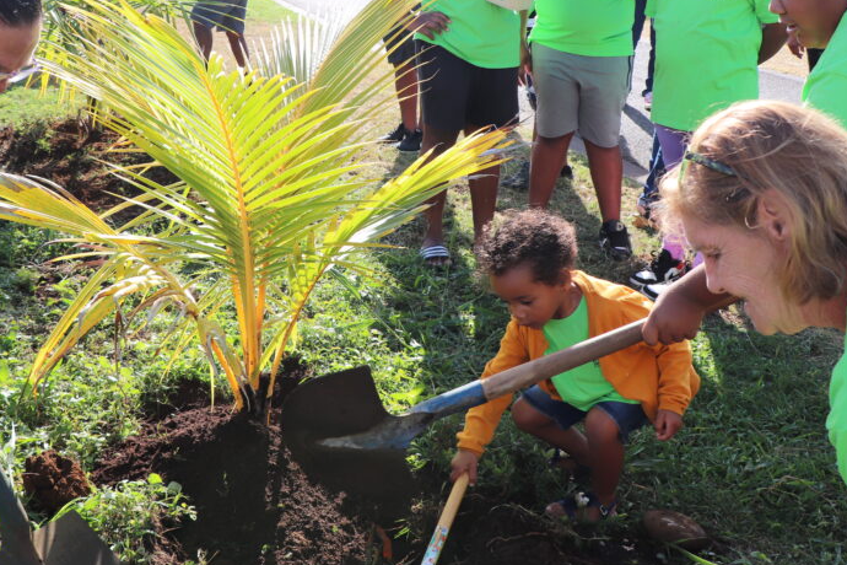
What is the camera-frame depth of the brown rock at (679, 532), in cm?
265.0
